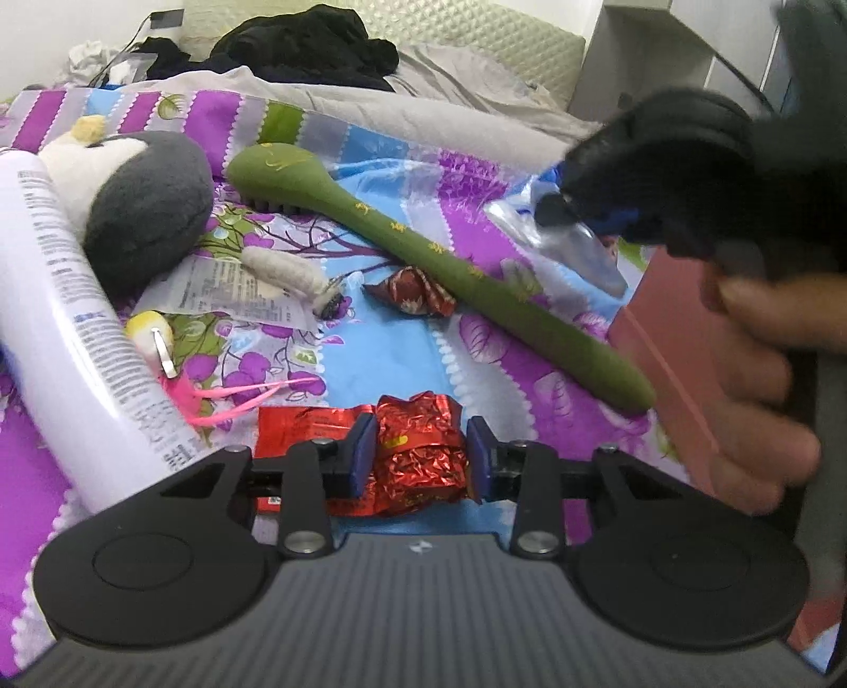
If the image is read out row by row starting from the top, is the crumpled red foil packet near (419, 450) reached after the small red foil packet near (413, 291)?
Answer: yes
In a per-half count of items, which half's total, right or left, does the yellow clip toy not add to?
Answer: right
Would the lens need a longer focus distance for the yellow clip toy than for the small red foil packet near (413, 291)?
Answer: no
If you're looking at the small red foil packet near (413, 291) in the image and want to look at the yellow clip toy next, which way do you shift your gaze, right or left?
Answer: left
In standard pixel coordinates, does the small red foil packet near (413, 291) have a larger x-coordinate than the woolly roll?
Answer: yes
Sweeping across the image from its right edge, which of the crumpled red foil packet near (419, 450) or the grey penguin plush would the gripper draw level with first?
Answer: the crumpled red foil packet
